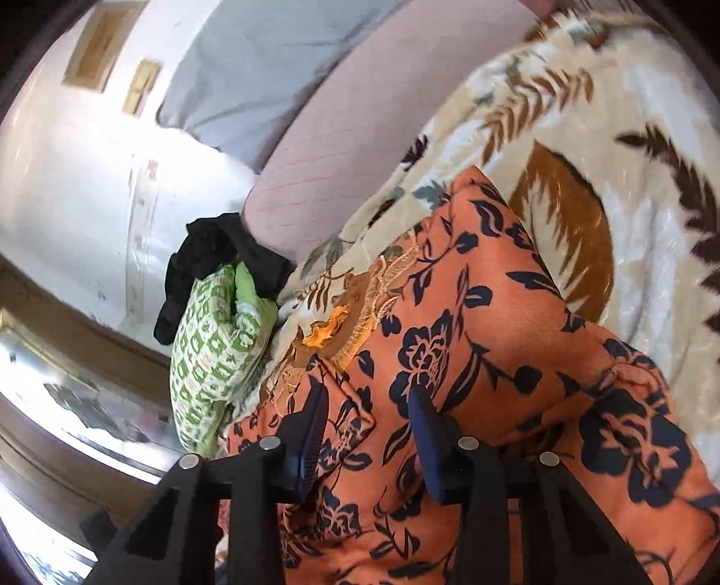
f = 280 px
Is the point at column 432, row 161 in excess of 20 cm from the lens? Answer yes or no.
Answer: yes
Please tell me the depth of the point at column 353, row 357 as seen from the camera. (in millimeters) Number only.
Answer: 267
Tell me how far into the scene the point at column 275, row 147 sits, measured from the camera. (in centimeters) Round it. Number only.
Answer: 45
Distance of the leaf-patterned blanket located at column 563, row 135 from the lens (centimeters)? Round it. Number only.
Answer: 14
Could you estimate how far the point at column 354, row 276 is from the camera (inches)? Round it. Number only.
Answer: 12
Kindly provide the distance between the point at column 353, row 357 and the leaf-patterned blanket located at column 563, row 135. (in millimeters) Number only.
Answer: 280
